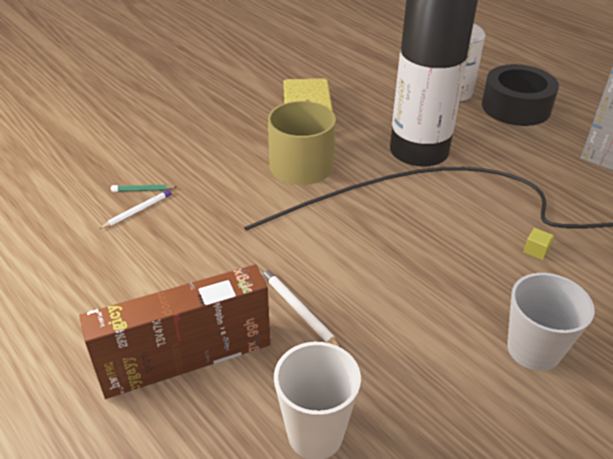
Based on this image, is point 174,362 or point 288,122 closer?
point 174,362

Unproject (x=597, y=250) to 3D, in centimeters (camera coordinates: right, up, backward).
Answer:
(36.0, -2.5, -80.7)

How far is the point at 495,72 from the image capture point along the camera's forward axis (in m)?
1.044

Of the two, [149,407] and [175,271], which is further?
[175,271]

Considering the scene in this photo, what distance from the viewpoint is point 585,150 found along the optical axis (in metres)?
0.939

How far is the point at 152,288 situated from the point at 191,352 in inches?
5.29

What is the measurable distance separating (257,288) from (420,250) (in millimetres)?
258

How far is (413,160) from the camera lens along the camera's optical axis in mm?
929

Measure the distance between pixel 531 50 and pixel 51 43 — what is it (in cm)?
89.0

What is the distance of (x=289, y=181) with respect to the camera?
900 mm

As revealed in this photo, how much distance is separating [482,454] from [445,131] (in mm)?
458

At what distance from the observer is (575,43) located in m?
1.228

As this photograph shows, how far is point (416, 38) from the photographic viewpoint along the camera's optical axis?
0.817 meters

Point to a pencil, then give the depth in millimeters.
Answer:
(137,208), 849 millimeters

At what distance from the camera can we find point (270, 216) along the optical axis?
0.841 m

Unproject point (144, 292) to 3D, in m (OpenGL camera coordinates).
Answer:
(-0.187, -0.072, -0.749)

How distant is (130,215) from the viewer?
0.846 metres

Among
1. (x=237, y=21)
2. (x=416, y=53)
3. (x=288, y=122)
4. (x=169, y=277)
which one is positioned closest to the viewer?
(x=169, y=277)
